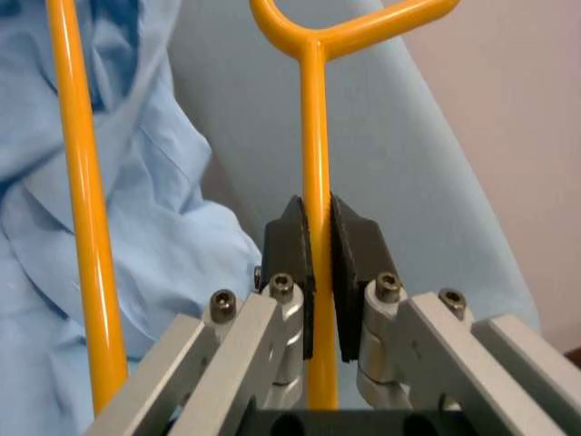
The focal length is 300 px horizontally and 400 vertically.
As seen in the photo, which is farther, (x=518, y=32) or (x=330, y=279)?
(x=518, y=32)

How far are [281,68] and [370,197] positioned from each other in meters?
0.241

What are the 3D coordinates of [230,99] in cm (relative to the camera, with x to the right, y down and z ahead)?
(-11.7, -18.0, 58.7)

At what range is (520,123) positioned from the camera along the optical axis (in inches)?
21.09

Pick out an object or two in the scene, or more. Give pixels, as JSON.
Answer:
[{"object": "blue cloth", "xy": [155, 183]}]

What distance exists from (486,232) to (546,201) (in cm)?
16.2

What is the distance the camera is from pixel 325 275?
118mm

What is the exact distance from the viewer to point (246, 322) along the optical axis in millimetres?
73

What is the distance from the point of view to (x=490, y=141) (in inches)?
21.95

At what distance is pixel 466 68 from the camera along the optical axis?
0.560 m

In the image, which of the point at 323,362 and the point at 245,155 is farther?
the point at 245,155

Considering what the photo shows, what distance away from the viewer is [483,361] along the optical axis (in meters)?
0.059

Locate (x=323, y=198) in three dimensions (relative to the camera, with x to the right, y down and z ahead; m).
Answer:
(0.014, -0.007, 0.123)

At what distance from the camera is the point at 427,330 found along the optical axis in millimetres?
69

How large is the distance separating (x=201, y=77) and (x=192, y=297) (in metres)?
0.461

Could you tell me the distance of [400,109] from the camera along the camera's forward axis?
0.494 meters

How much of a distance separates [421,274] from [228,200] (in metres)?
0.364

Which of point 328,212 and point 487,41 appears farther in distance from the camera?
point 487,41
